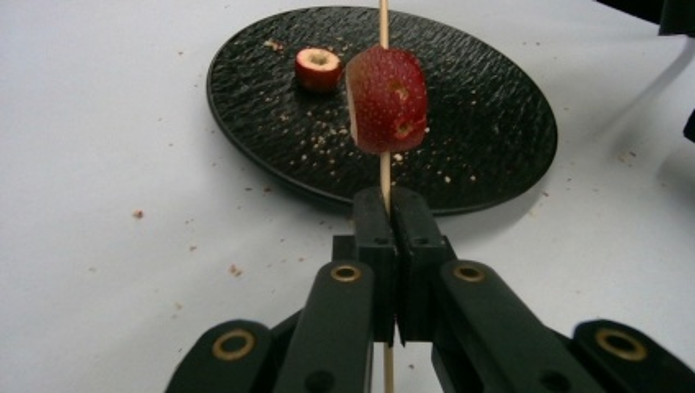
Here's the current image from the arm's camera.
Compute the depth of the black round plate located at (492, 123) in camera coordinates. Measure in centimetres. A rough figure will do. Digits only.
22

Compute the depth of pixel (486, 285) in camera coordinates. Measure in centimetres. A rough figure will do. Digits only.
7

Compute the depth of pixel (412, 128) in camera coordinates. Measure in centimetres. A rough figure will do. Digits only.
8

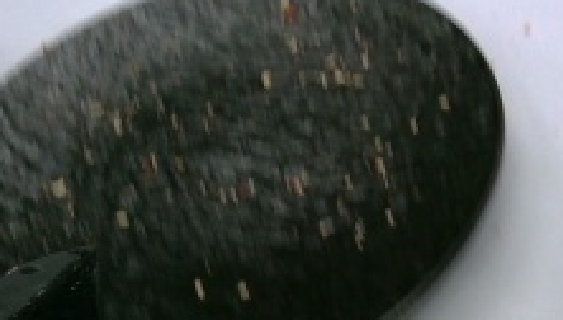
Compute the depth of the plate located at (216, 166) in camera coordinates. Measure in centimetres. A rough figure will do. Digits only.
21

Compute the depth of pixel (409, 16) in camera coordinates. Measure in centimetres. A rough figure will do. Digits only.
22

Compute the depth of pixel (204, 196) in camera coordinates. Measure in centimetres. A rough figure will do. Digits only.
20

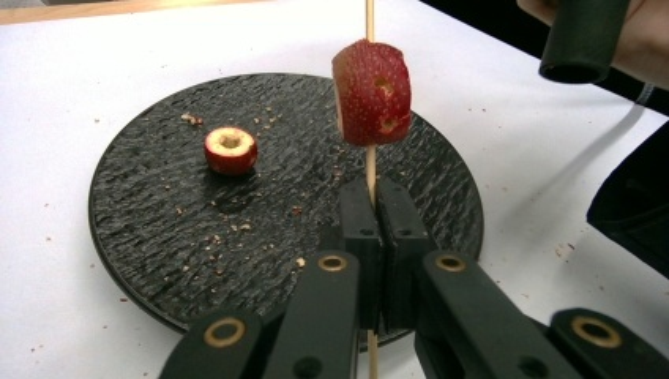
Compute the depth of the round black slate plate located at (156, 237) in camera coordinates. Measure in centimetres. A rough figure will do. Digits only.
16

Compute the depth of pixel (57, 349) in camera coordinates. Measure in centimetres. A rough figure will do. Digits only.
13

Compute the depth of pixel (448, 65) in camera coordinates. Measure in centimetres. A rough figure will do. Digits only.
38

